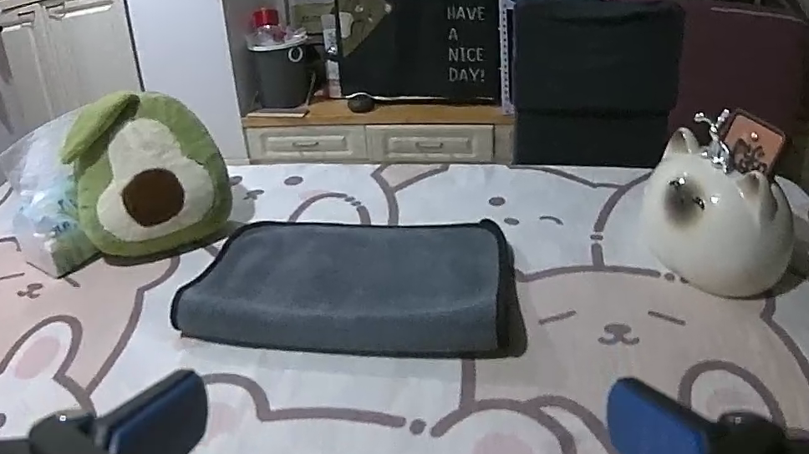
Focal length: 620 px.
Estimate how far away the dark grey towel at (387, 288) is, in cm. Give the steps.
Real span ≈ 30.4 cm
Edges: (178, 291), (513, 287)
Span in pixels = √((513 − 178)² + (291 − 287)²) = 335 px
Depth = focal length × real span / span in pixels = 620 × 30.4 / 335 = 56.3 cm
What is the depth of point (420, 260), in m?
0.61
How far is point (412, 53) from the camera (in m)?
2.28
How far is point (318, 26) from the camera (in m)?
2.52
